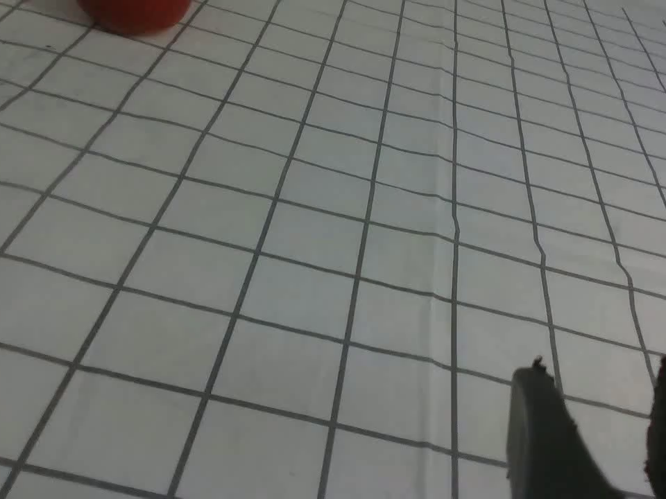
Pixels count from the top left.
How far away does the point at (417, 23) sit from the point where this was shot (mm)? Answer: It's 528 millimeters away.
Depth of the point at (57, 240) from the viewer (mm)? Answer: Estimated at 277 millimeters.
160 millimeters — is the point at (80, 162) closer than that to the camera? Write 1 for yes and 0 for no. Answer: 0
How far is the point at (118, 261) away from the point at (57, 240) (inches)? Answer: Straight line: 1.1 inches.
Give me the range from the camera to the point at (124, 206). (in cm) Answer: The depth is 30.1 centimeters.
